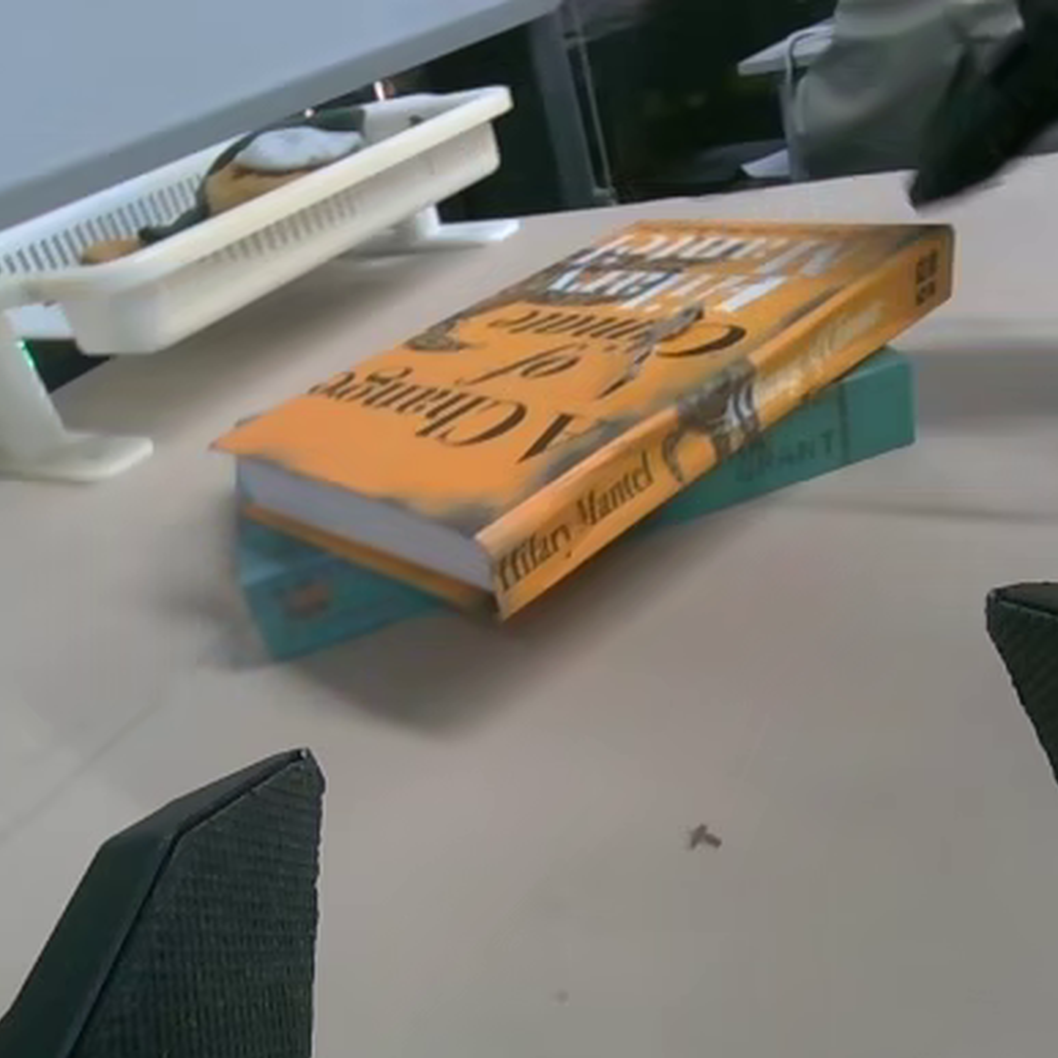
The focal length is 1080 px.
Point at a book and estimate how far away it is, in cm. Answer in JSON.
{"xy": [471, 463], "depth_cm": 31.4}
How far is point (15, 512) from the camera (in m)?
0.525
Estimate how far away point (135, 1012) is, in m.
0.068
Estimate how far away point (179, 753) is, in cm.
32.2
